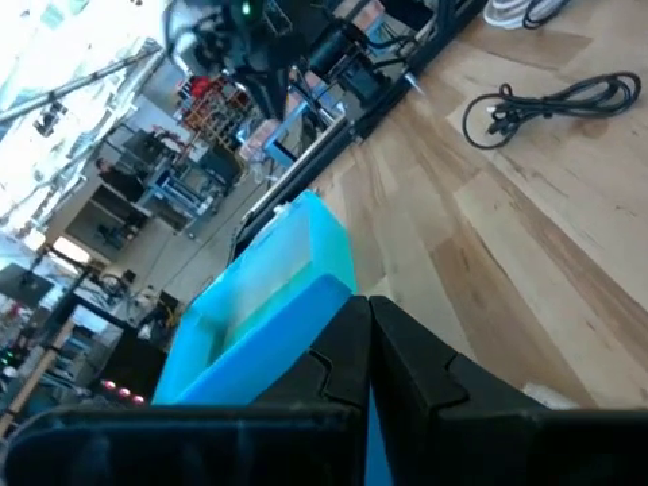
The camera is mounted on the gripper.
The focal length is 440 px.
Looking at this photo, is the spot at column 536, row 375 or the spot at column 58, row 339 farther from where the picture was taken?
the spot at column 58, row 339
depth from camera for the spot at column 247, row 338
0.37 m
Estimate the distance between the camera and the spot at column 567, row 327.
0.23 m
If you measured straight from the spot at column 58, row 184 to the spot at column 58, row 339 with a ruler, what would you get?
1.77 m
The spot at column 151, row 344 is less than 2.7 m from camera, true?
no
